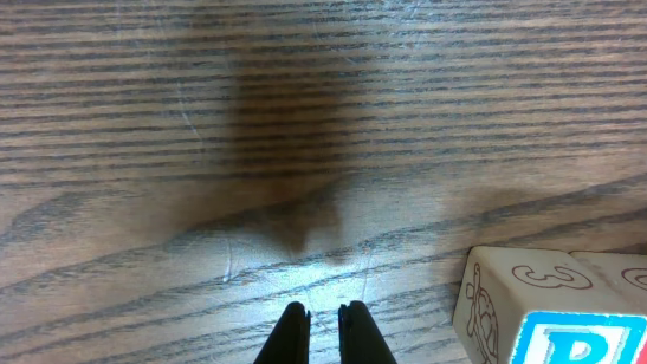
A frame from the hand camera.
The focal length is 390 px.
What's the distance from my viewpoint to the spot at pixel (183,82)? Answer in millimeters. ~94 millimeters
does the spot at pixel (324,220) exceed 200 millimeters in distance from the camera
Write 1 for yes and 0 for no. 0
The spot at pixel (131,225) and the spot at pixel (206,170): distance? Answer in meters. ~0.027 meters
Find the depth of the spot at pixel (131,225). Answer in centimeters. ~10.5 centimeters
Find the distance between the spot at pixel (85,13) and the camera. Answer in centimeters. ~8.8 centimeters
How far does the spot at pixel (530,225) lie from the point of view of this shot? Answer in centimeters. ~11.1 centimeters
